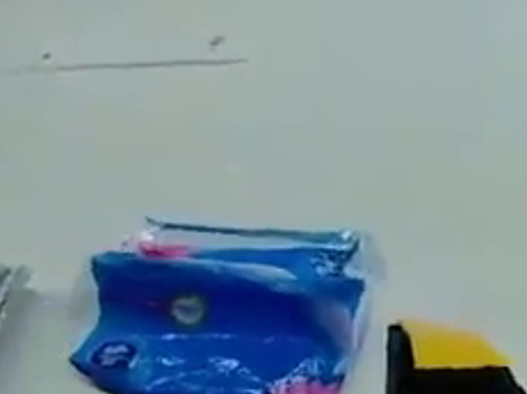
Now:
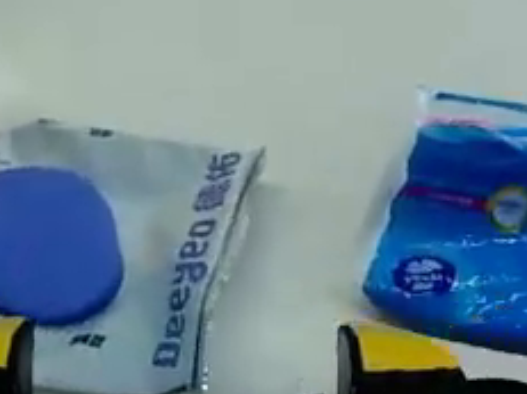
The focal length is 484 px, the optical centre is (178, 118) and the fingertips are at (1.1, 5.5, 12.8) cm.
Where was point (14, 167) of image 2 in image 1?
out of view
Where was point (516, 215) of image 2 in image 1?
[194, 315]
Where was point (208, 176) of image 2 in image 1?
out of view
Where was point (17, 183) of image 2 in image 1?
out of view
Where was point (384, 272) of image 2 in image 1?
[88, 351]
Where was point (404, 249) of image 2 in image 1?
[106, 336]
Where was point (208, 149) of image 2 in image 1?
out of view
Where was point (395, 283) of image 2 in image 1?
[93, 360]
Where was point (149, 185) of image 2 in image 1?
out of view
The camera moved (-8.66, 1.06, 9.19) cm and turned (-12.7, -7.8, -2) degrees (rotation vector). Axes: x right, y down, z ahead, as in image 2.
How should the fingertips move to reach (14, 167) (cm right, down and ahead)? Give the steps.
Same point in image 1: out of view, so can't triangulate
Estimated depth ≈ 24.3 cm
Right of the camera ≈ -8.6 cm
Down from the camera ≈ 2.6 cm
From the fingertips = (right, down, depth) - fingertips = (-8.6, 2.6, 24.3) - (1.1, 5.5, 12.8) = (-9.7, -2.9, 11.5) cm
Between the fingers? no
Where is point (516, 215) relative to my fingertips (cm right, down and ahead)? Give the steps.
Same point in image 1: (194, 315)
Lens distortion: too large to triangulate
Estimated depth ≈ 14.2 cm
Right of the camera ≈ 12.3 cm
Down from the camera ≈ 3.5 cm
From the fingertips = (right, down, depth) - fingertips = (12.3, 3.5, 14.2) - (1.1, 5.5, 12.8) = (11.2, -2.0, 1.4) cm
Between the fingers? no
